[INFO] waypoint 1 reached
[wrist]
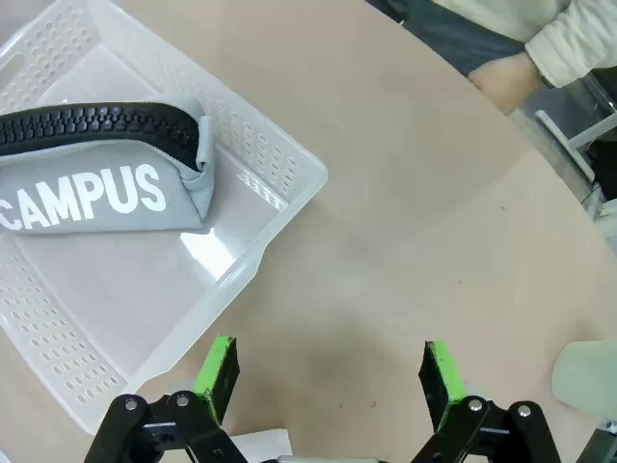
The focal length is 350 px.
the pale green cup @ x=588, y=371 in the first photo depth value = 8.8 in
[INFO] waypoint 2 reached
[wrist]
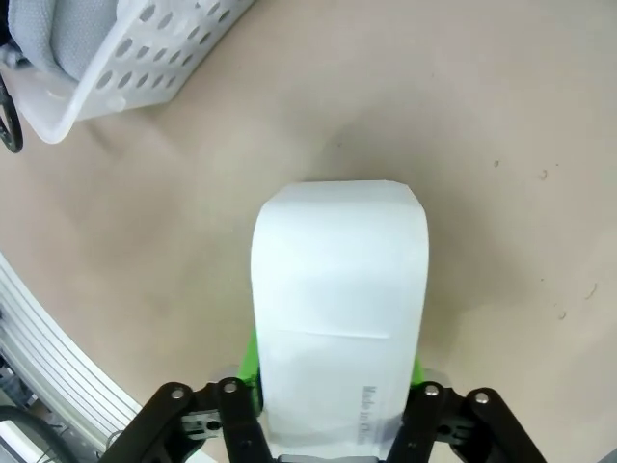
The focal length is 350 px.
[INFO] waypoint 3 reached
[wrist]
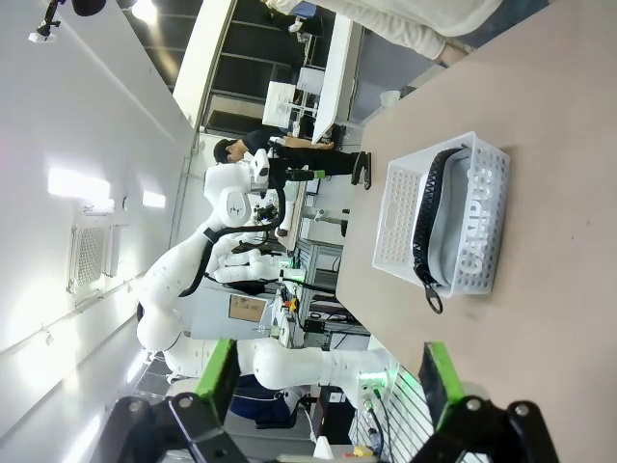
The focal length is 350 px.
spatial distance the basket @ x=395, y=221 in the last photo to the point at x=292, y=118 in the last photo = 209.2 in
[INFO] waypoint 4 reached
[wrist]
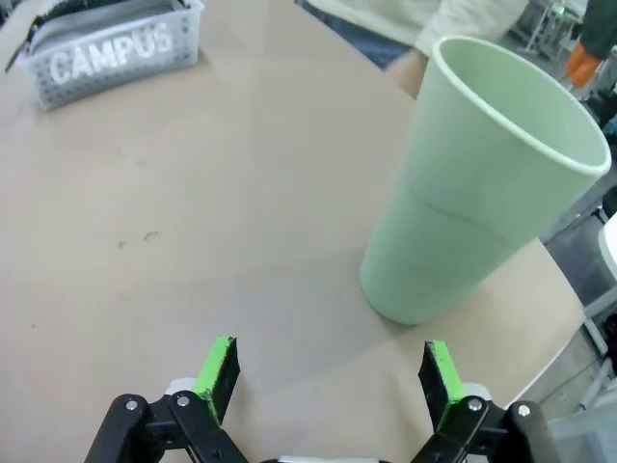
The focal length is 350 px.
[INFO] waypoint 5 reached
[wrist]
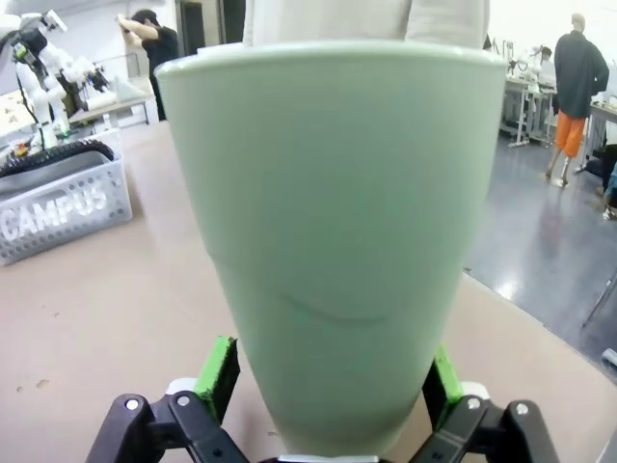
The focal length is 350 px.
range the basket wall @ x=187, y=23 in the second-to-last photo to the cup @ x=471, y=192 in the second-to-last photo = 13.6 in
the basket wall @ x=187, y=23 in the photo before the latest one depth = 12.2 in
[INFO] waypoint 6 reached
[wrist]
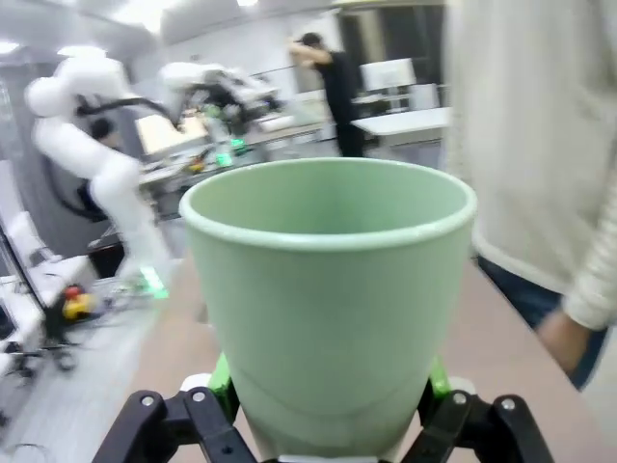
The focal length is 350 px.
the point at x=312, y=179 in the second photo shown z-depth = 6.0 in
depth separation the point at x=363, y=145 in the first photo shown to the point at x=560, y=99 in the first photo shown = 44.0 in
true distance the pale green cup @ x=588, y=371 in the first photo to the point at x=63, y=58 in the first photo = 22.4 in
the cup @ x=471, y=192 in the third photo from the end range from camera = 4.6 in
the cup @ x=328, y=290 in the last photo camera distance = 2.4 in
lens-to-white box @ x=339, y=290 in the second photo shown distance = 3.4 in
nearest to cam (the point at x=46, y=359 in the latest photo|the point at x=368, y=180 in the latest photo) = The point at x=368, y=180 in the latest photo
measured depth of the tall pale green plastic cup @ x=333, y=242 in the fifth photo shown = 2.4 in
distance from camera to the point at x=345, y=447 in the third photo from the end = 6.8 in
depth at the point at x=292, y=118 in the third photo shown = 219.8 in
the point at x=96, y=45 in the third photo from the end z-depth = 10.9 in
